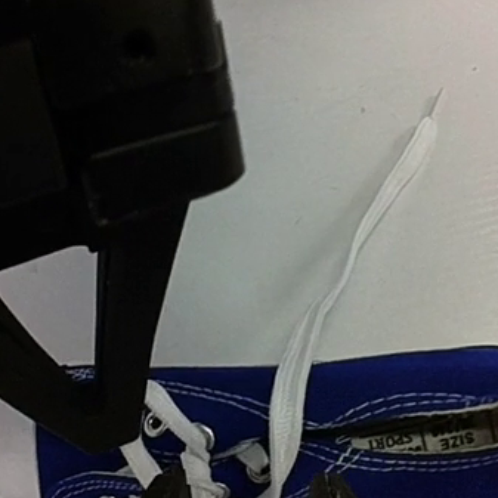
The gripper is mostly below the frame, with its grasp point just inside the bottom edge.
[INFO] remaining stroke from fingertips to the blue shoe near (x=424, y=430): 3 cm.
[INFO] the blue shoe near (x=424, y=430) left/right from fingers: 5 cm right.
